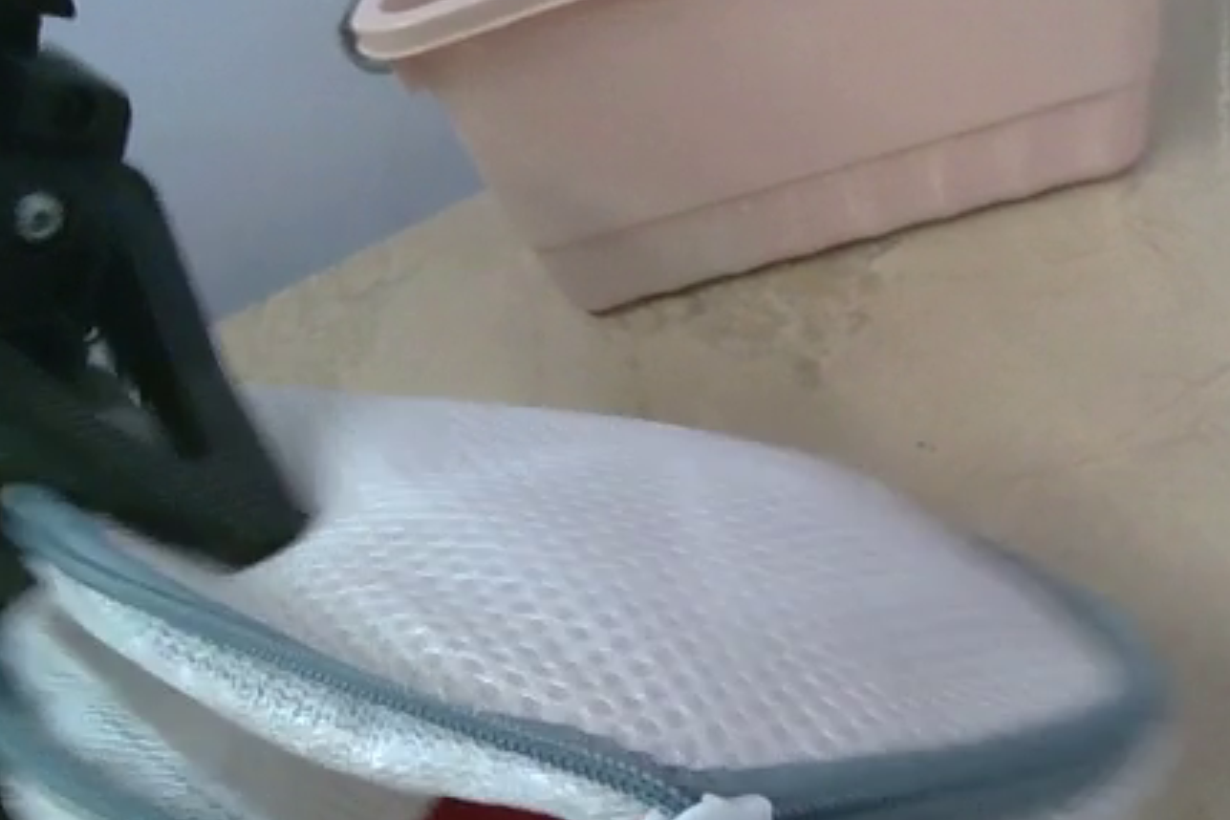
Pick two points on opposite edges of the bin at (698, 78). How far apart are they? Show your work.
True span ≈ 25.9 cm
Edge pixels: (431, 94), (1148, 94)
Span in the image = 1148 - 431 = 717 px
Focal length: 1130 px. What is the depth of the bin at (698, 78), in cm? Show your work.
Depth = focal length × true span / span in the image = 1130 × 25.9 / 717 = 40.8 cm
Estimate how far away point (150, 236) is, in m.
0.175
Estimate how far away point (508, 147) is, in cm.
41.3
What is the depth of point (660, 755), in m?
0.116
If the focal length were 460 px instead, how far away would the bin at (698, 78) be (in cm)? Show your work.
Depth = focal length × true span / span in the image = 460 × 25.9 / 717 = 16.6 cm
